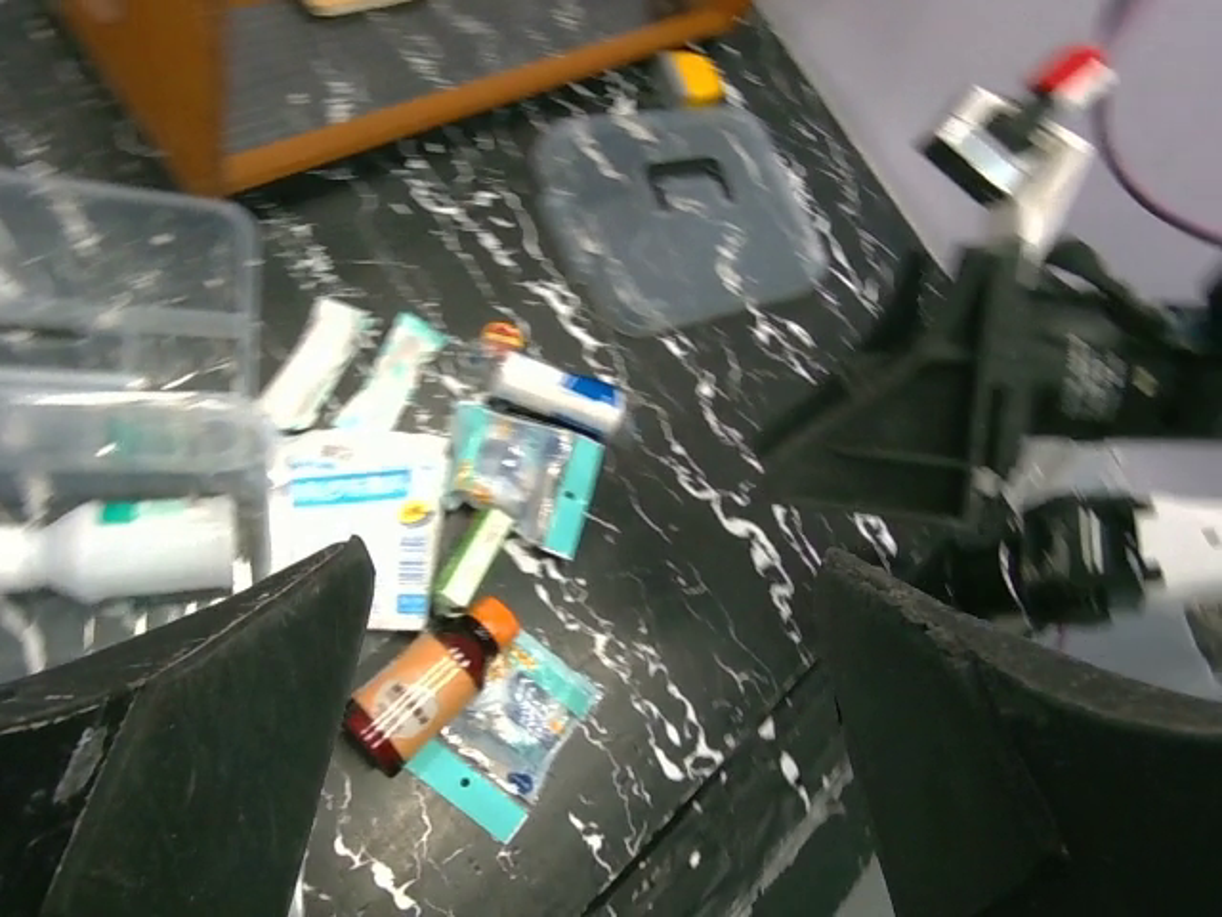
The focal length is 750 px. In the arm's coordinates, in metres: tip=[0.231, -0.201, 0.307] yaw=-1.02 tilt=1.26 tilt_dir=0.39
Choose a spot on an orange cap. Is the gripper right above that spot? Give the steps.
Orange cap: pixel (489, 612)
Going straight down, the gripper lands at: (349, 667)
Gap right in the image ≈ 0.064 m
Gap up in the image ≈ 0.028 m
Image right, in the arm's axes = (cos(yaw), sin(yaw)) = (cos(-1.02), sin(-1.02)) = (0.523, -0.852)
Image up, in the arm's axes = (-sin(yaw), cos(yaw)) = (0.852, 0.523)
Move = gap right * image right + gap up * image up = 0.064 * (0.523, -0.852) + 0.028 * (0.852, 0.523) = (0.057, -0.040) m
New position = tip + move = (0.231, -0.201) + (0.057, -0.040) = (0.288, -0.241) m
Distance to move = sqrt(0.057^2 + (-0.040)^2) = 0.070 m
Lined up (within 0.02 m)? 0.070 >= 0.02, so no
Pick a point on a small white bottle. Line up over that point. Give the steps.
Small white bottle: pixel (104, 553)
Going straight down, the gripper lands at: (349, 667)
Gap right in the image ≈ -0.117 m
Gap up in the image ≈ 0.040 m
Image right, in the arm's axes = (cos(yaw), sin(yaw)) = (cos(-1.02), sin(-1.02)) = (0.523, -0.852)
Image up, in the arm's axes = (-sin(yaw), cos(yaw)) = (0.852, 0.523)
Move = gap right * image right + gap up * image up = -0.117 * (0.523, -0.852) + 0.040 * (0.852, 0.523) = (-0.027, 0.121) m
New position = tip + move = (0.231, -0.201) + (-0.027, 0.121) = (0.204, -0.080) m
Distance to move = sqrt((-0.027)^2 + 0.121^2) = 0.124 m
Lined up already (within 0.02 m)? 0.124 >= 0.02, so no
